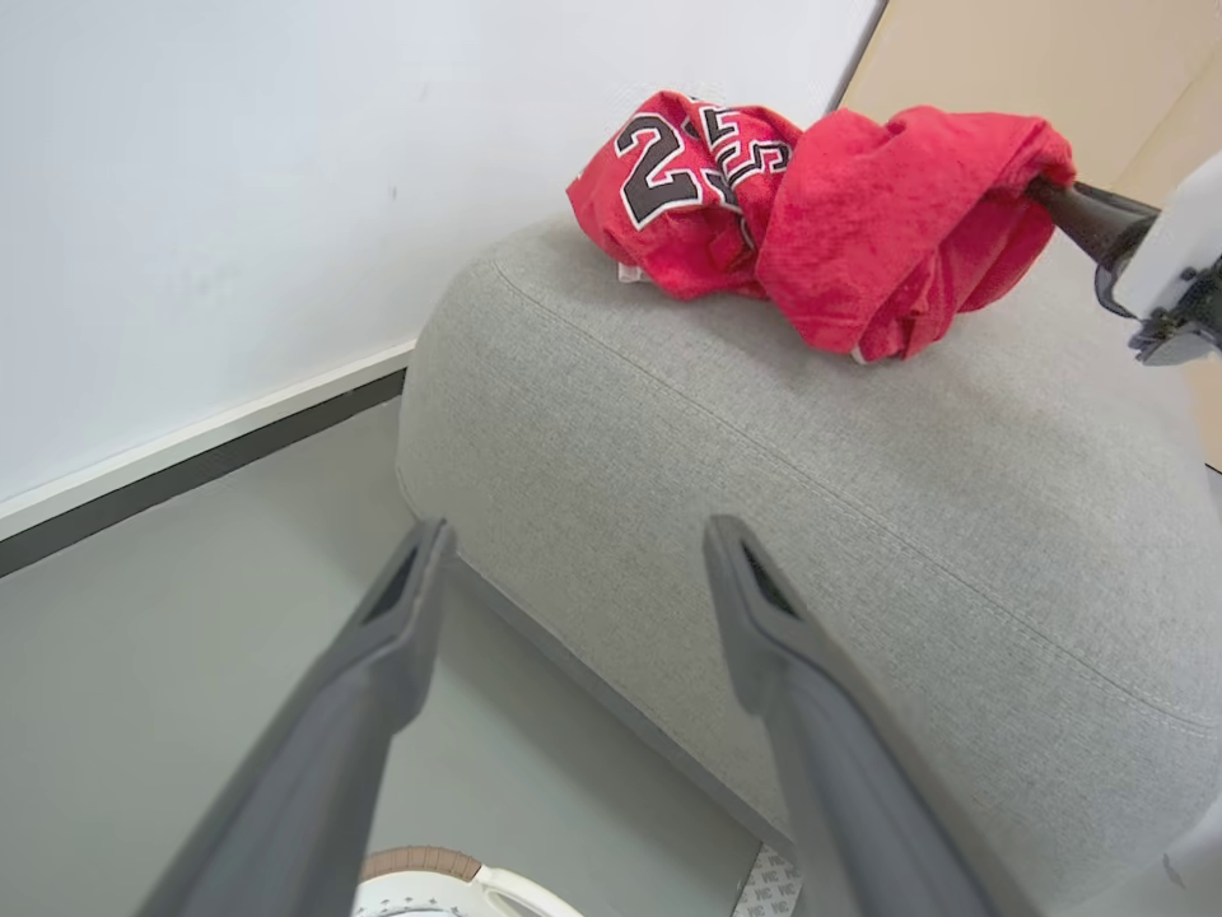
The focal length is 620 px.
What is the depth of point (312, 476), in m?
0.657
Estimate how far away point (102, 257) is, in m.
0.426
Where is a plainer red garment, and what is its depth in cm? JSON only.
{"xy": [859, 220], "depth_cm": 31.7}
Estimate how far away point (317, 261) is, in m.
0.574
